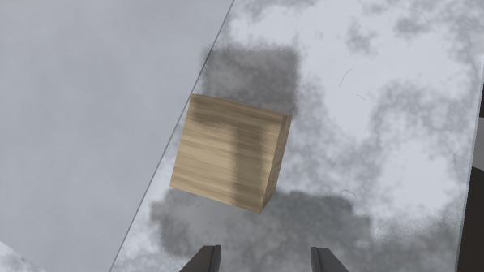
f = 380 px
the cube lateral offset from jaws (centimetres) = 2 left
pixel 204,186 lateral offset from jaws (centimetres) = 3 left
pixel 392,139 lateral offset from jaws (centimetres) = 7 right
